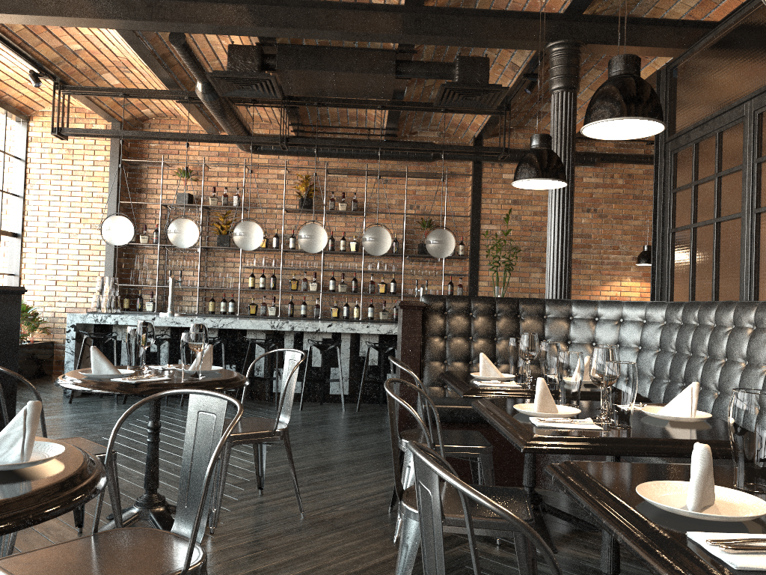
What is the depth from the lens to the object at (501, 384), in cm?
319.0
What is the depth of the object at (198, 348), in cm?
307.6
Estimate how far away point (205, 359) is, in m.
3.194
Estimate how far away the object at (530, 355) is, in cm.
352.1
